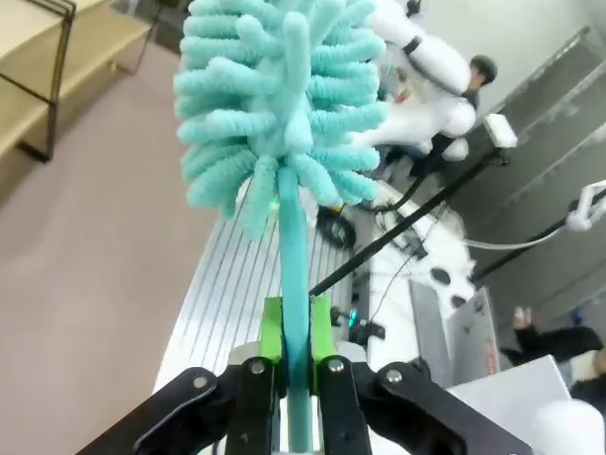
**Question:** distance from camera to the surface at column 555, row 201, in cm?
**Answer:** approx. 245.3 cm

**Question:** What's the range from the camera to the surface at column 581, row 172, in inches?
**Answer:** approx. 89.7 in

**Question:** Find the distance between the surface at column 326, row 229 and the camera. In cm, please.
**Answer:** approx. 122.1 cm

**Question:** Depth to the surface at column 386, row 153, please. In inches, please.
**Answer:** approx. 108.6 in

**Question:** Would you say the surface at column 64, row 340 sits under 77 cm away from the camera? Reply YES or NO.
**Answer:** YES

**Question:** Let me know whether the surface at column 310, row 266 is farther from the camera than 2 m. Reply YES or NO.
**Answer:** NO

